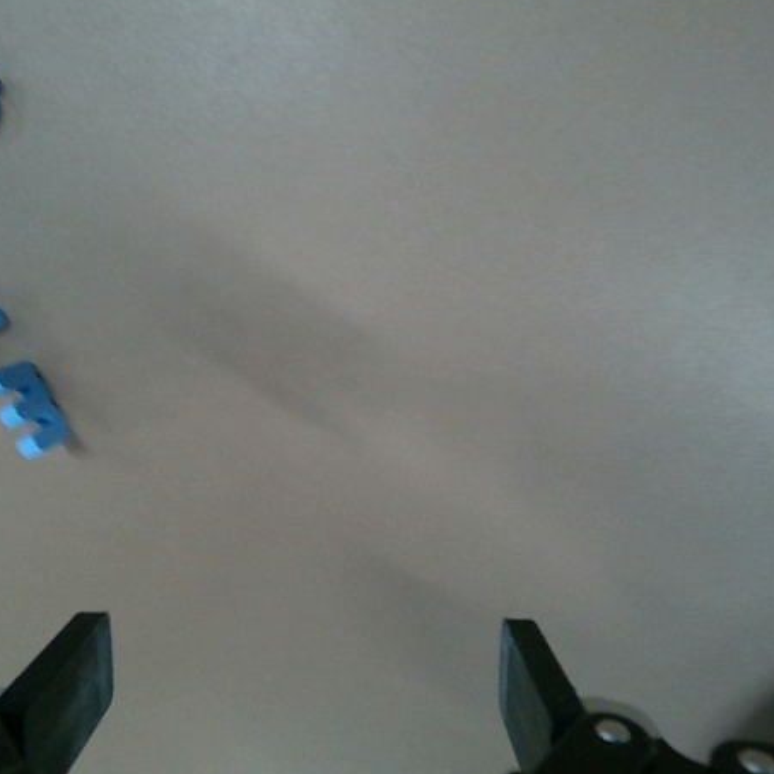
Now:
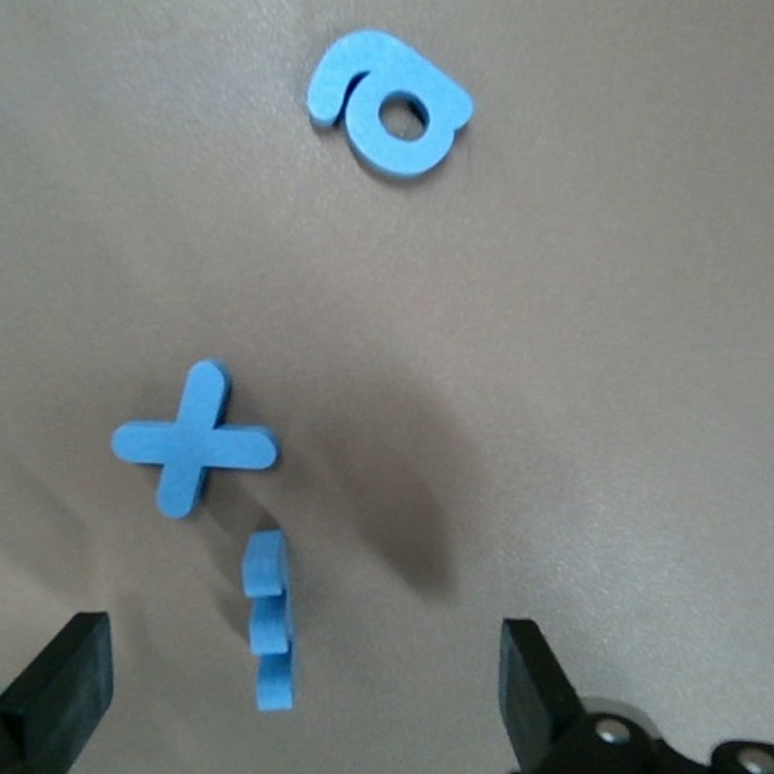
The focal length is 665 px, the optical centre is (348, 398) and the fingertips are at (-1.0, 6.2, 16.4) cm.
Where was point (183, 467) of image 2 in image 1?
out of view
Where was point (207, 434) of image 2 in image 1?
out of view
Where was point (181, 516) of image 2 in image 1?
out of view
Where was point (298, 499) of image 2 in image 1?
[28, 339]
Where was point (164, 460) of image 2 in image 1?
out of view
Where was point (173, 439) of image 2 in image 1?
out of view
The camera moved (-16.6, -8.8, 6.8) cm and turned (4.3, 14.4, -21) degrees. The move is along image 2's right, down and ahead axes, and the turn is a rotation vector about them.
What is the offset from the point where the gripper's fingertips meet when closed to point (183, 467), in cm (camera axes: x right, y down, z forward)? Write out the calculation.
Match in image 1: out of view, so can't triangulate
Depth by eye ≈ 15.5 cm
Right of the camera = (x - centre x) * depth / focal length = (183 - 348) * 15.5 / 665 = -3.8 cm
Down from the camera = (y - centre y) * depth / focal length = (467 - 398) * 15.5 / 665 = 1.6 cm
From the fingertips = (right, down, depth) - fingertips = (-3.8, 1.6, 15.5) - (-1.0, 6.2, 16.4) = (-2.8, -4.6, -0.9) cm
If I closed now, would that point be between the fingertips? no
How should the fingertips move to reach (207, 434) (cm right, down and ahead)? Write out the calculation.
Match in image 1: out of view, so can't triangulate
Depth by eye ≈ 15.4 cm
Right of the camera = (x - centre x) * depth / focal length = (207 - 348) * 15.4 / 665 = -3.3 cm
Down from the camera = (y - centre y) * depth / focal length = (434 - 398) * 15.4 / 665 = 0.8 cm
From the fingertips = (right, down, depth) - fingertips = (-3.3, 0.8, 15.4) - (-1.0, 6.2, 16.4) = (-2.3, -5.4, -1.0) cm
If I closed now, would that point be between the fingertips? no
